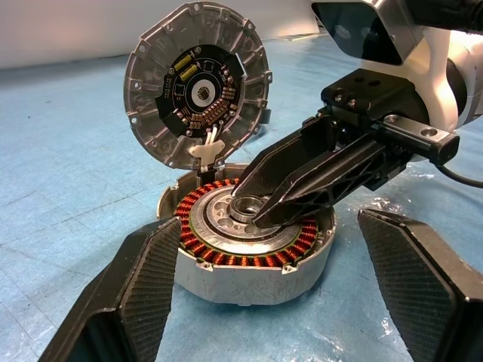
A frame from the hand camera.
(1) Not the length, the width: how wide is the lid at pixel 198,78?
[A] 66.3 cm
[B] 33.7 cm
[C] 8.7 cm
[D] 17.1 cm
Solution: C
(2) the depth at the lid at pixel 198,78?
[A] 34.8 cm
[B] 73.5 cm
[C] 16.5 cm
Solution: C
